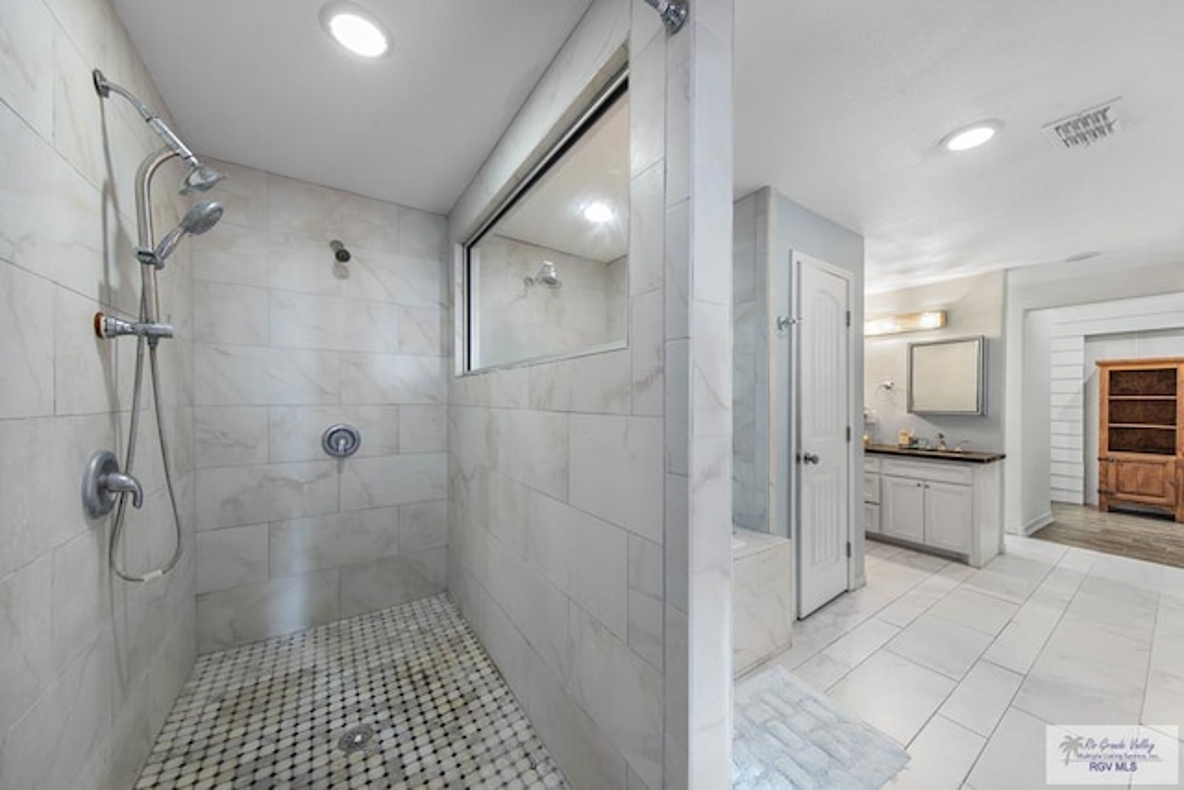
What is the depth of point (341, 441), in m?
2.238
